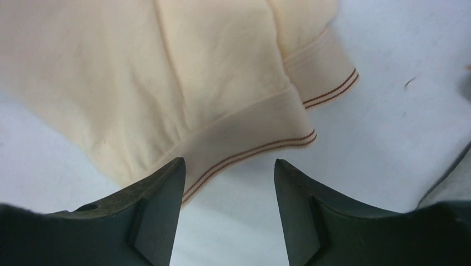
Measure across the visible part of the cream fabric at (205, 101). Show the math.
Physical size ≈ 19.3 cm
Opposite edges: (21, 101), (327, 101)
Size in the image = 327 - 21 = 306 px
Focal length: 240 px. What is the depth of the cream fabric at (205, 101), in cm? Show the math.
Depth = focal length * physical size / size in the image = 240 * 19.3 / 306 = 15.1 cm
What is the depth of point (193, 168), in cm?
15.9
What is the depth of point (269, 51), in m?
0.13
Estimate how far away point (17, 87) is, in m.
0.15
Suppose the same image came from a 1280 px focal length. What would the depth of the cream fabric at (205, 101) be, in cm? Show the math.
Depth = focal length * physical size / size in the image = 1280 * 19.3 / 306 = 80.7 cm
